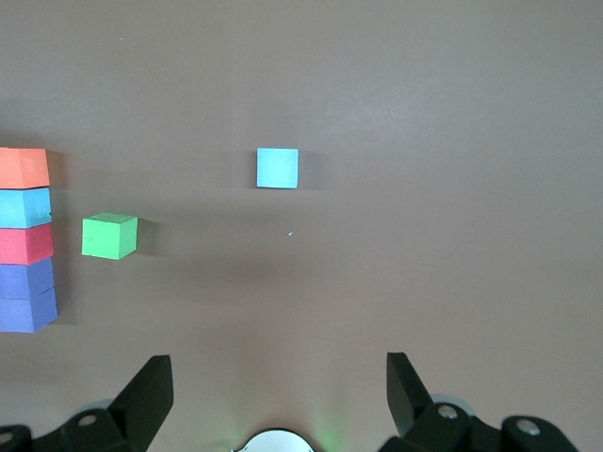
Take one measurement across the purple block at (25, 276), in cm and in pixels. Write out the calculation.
Actual size ~ 5.7 cm
Edges: (24, 265), (28, 298)
Size in pixels = sqrt((28 - 24)**2 + (298 - 265)**2) = 33 px
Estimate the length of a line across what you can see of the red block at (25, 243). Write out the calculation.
Actual size ~ 5.8 cm
Edges: (24, 229), (27, 264)
Size in pixels = sqrt((27 - 24)**2 + (264 - 229)**2) = 35 px
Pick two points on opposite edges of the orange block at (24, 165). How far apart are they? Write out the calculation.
Actual size ~ 6.2 cm
Edges: (24, 149), (24, 188)
Size in pixels = 188 - 149 = 39 px
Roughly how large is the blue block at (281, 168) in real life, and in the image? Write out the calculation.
Actual size ~ 6.0 cm
Edges: (257, 168), (297, 168)
Size in pixels = 297 - 257 = 40 px
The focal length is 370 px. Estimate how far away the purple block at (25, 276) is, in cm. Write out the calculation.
Depth = focal length * actual size / size in pixels = 370 * 5.7 / 33 = 63.9 cm
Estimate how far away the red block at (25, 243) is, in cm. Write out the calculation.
Depth = focal length * actual size / size in pixels = 370 * 5.8 / 35 = 61.3 cm
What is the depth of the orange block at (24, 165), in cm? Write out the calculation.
Depth = focal length * actual size / size in pixels = 370 * 6.2 / 39 = 58.8 cm
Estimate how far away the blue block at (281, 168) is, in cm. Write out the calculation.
Depth = focal length * actual size / size in pixels = 370 * 6.0 / 40 = 55.5 cm
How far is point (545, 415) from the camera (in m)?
0.69
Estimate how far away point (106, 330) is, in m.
0.67
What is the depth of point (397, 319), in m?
0.66
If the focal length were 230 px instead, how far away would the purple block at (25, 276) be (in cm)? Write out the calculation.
Depth = focal length * actual size / size in pixels = 230 * 5.7 / 33 = 39.7 cm
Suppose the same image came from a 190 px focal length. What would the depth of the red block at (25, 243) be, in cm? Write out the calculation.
Depth = focal length * actual size / size in pixels = 190 * 5.8 / 35 = 31.5 cm
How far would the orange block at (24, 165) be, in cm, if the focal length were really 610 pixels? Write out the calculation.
Depth = focal length * actual size / size in pixels = 610 * 6.2 / 39 = 97.0 cm
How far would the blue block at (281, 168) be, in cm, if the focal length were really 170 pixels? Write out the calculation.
Depth = focal length * actual size / size in pixels = 170 * 6.0 / 40 = 25.5 cm
